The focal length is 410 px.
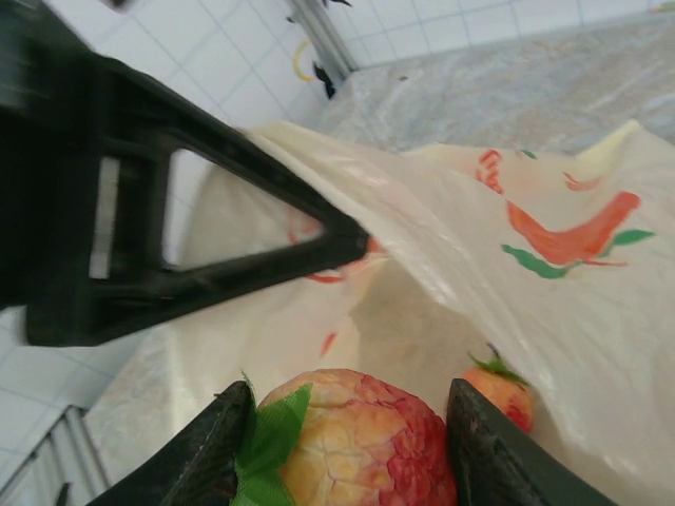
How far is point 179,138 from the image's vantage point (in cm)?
9.7

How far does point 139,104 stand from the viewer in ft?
0.299

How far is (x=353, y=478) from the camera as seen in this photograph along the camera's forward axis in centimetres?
7.0

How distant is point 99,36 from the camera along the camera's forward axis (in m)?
0.539

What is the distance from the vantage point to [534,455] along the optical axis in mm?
61

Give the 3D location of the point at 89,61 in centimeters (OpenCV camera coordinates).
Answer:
(-5.2, -3.9, 8.4)

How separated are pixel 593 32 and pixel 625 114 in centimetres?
15.7

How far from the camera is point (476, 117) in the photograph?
0.483m

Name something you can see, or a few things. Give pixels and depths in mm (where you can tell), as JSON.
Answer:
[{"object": "red-and-yellow fake fruit", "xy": [369, 448], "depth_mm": 71}, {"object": "bag", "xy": [547, 316]}, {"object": "small orange-red fruit", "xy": [499, 392]}]

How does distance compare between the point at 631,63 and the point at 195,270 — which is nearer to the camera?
the point at 195,270

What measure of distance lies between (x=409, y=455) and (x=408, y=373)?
10.60 inches

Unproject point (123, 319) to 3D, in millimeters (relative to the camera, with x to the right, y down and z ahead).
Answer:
(-51, 16, 96)

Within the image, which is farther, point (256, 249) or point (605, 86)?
point (605, 86)

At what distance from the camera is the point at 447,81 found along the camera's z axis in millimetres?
564

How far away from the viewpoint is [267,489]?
0.074 metres

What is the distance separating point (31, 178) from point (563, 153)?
1.347 feet

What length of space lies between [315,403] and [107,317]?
0.173ft

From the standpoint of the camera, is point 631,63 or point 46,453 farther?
point 46,453
